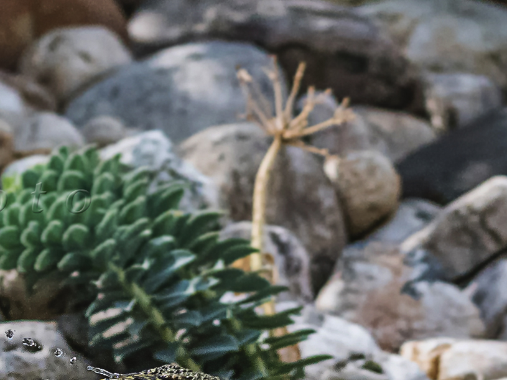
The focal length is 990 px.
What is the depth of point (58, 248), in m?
0.377
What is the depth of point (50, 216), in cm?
38.1
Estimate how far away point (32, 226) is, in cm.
37.2
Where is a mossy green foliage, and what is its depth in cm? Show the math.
Location: (137, 268)
Opposite edges: (6, 188), (302, 366)
Span in pixels = sqrt((302 - 6)^2 + (366 - 188)^2) = 345 px
True span: about 13.4 cm
Distance = focal length * true span / span in pixels = 990 * 13.4 / 345 = 38.5 cm
